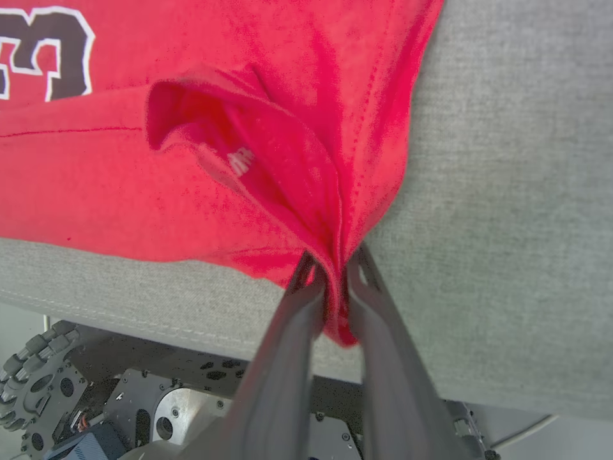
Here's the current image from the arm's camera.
Q1. Give an estimate of the distance between point [20, 22] and point [46, 292]. Answer in meters. Round it.
A1. 0.15

Q2. What's farther from the viewpoint: point [548, 85] or point [67, 65]?
A2. point [67, 65]

Q3. Judge whether point [220, 49] lies more than 0.2m away from the camera.
A3. no

Q4. Point [46, 292] further away than point [20, 22]?
A4. yes

Q5. How far off is point [423, 279] from whoever took this picture, in meters? Round it.
A5. 0.12

Q6. Camera distance of point [415, 174], in meters? Round it.
A6. 0.11

